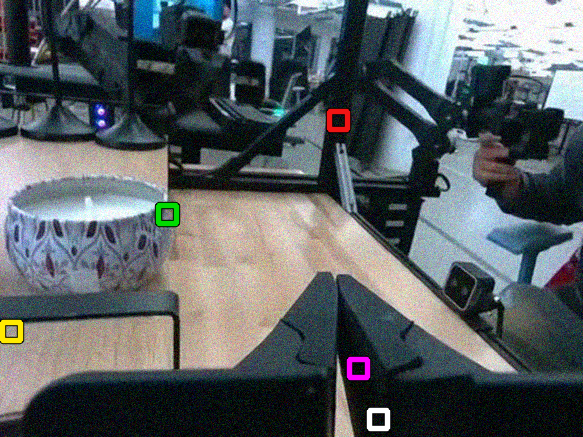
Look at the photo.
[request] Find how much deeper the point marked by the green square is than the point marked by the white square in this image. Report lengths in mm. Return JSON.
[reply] {"answer_mm": 133}
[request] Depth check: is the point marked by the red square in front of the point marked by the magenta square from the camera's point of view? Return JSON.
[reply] {"answer": false}
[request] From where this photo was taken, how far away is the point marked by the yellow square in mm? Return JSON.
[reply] {"answer_mm": 116}
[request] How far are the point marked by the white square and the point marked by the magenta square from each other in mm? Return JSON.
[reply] {"answer_mm": 12}
